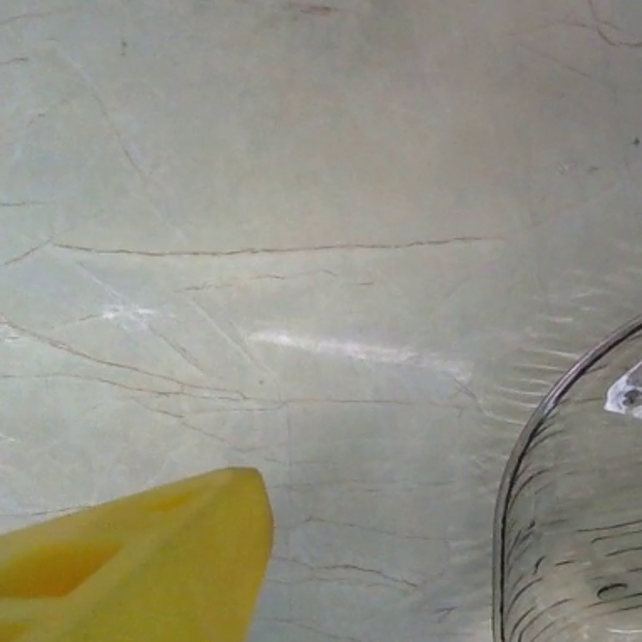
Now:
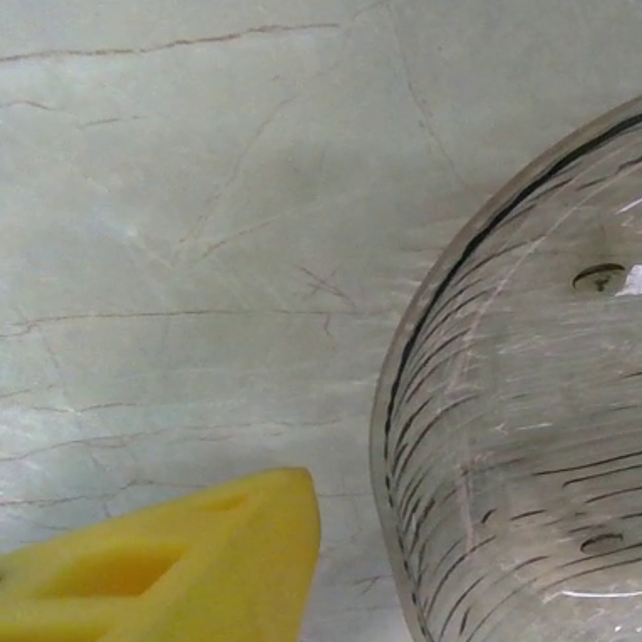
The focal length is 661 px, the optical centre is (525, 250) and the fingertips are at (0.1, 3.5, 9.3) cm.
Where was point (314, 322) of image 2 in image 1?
[452, 413]
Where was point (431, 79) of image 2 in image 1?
[550, 271]
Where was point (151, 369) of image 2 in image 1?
[345, 438]
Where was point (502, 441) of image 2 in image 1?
[555, 505]
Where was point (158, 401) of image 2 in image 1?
[342, 461]
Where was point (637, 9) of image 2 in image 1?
out of view
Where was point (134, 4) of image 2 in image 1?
[398, 221]
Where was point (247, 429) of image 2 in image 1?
[392, 485]
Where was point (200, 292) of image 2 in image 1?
[388, 389]
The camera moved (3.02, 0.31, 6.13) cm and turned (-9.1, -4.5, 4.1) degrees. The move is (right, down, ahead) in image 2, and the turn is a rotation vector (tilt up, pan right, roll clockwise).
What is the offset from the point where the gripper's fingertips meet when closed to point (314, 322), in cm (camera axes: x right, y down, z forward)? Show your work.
Match in image 1: (452, 413)
Lens distortion: small
With the camera's turn undone = (452, 413) rotated by (9.1, 4.5, -4.1) degrees = (513, 307)
Shift in x = 513 - 314 = 199 px
Pixels from centre = 513 - 525 = -12 px
Depth = (focal length * move right - pixels from centre * move ahead) / shift = (661 * 3.02 - (-12) * 6.13) / 199 = (1996.22 - (-73.56)) / 199 = 2069.78 / 199 = 10.4 cm
Right of the camera = (x - centre x) * depth / focal length = (314 - 525) * 10.4 / 661 = -3.3 cm
Down from the camera = (y - centre y) * depth / focal length = (322 - 250) * 10.4 / 661 = 1.1 cm
Offset = (right, down, depth) - fingertips = (-3.3, 1.1, 10.4) - (0.1, 3.5, 9.3) = (-3.4, -2.4, 1.1) cm
Would the fingertips close on that exact spot? no
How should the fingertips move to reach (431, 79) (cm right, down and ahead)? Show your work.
Match in image 1: (550, 271)
Lens distortion: small
With the camera's turn undone = (550, 271) rotated by (9.1, 4.5, -4.1) degrees = (600, 162)
Shift in x = 600 - 431 = 169 px
Pixels from centre = 600 - 525 = 75 px
Depth = (focal length * move right - pixels from centre * move ahead) / shift = (661 * 3.02 - 75 * 6.13) / 169 = (1996.22 - 459.75) / 169 = 1536.47 / 169 = 9.1 cm
Right of the camera = (x - centre x) * depth / focal length = (431 - 525) * 9.1 / 661 = -1.3 cm
Down from the camera = (y - centre y) * depth / focal length = (79 - 250) * 9.1 / 661 = -2.4 cm
Offset = (right, down, depth) - fingertips = (-1.3, -2.4, 9.1) - (0.1, 3.5, 9.3) = (-1.4, -5.9, -0.2) cm
Would the fingertips close on that exact spot? no
